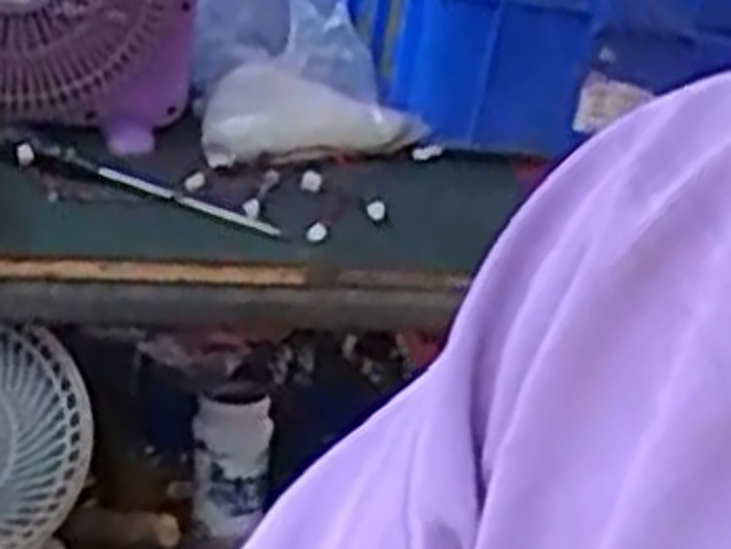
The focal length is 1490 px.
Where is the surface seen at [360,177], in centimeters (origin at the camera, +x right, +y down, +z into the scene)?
(-0.5, -8.1, 125.3)

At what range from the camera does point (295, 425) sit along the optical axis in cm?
150.5

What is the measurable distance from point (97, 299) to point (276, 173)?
250 millimetres

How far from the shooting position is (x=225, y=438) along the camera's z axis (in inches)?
53.83

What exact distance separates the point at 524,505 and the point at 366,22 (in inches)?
46.05

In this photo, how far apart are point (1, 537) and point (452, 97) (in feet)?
1.790

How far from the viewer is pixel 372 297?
3.641 feet

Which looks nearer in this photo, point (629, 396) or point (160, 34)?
point (629, 396)

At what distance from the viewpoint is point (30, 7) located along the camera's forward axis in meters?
1.156

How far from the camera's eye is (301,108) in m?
1.306

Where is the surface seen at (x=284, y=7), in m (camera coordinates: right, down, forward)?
(-0.078, -0.258, 1.446)

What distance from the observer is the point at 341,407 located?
1.540 meters

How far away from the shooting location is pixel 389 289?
1120 mm

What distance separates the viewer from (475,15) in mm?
1308

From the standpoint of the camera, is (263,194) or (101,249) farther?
(263,194)

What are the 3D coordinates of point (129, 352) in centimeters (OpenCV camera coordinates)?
(-21.8, 7.2, 136.5)

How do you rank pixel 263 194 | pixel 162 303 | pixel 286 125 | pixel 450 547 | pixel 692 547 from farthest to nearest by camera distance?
pixel 286 125
pixel 263 194
pixel 162 303
pixel 450 547
pixel 692 547

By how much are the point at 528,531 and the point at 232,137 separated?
1.018m

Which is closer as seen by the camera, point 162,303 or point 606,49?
point 162,303

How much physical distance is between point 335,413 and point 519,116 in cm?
37.7

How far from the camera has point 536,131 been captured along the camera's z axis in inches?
53.98

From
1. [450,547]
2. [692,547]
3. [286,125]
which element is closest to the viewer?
[692,547]

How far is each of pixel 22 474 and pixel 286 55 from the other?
464mm
